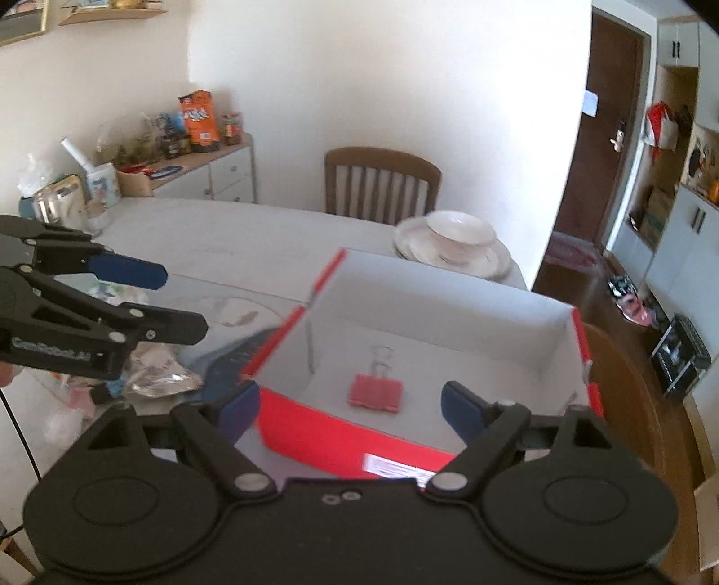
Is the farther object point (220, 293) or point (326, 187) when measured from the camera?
point (326, 187)

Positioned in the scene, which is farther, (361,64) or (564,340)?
(361,64)

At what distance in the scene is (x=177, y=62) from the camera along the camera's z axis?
0.997 m

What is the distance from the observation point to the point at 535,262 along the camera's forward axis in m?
1.225

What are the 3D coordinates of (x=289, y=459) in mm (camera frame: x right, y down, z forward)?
(-58, 137, 283)

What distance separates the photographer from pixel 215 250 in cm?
57.0

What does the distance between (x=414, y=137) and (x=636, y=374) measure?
1.052m

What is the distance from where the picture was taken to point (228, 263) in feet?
1.764

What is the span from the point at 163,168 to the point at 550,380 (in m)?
1.216

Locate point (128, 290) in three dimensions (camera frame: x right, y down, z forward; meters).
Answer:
(-0.323, -0.029, 0.407)

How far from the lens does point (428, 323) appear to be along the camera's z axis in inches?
15.39

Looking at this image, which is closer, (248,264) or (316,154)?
(248,264)

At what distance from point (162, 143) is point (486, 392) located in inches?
52.82

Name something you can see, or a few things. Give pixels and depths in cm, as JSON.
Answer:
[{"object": "clutter", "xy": [153, 372], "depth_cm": 31.3}]

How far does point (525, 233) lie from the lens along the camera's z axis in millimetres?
1173

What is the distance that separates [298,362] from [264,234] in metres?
0.378

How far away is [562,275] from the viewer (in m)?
2.027

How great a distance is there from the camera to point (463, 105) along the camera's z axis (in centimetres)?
96.6
